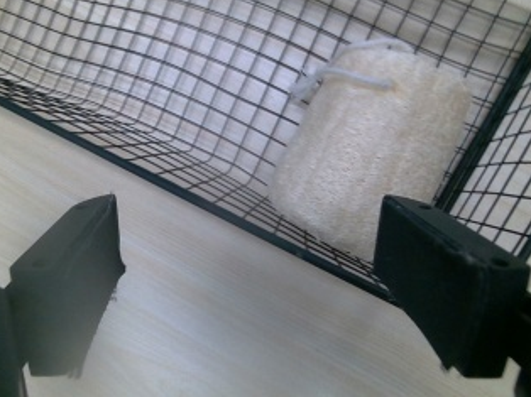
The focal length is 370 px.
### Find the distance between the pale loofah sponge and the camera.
5.3 inches.

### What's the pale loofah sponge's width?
2.2 inches.

